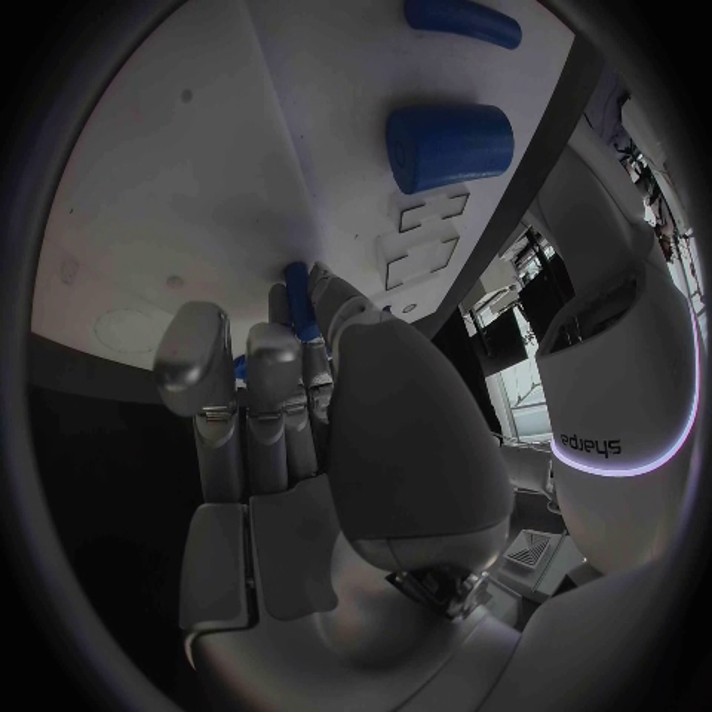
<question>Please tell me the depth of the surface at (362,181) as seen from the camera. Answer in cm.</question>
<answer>About 9.6 centimeters.</answer>
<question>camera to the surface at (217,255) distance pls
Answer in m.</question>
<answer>The surface at (217,255) sits about 0.087 meters away.</answer>
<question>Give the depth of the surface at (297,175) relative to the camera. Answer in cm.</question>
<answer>Approximately 7.4 centimeters.</answer>
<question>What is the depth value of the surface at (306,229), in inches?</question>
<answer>Somewhere near 4.1 inches.</answer>
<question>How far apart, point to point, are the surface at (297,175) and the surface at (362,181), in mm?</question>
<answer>That's roughly 40 millimeters.</answer>
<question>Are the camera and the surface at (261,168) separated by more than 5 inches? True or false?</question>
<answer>false</answer>
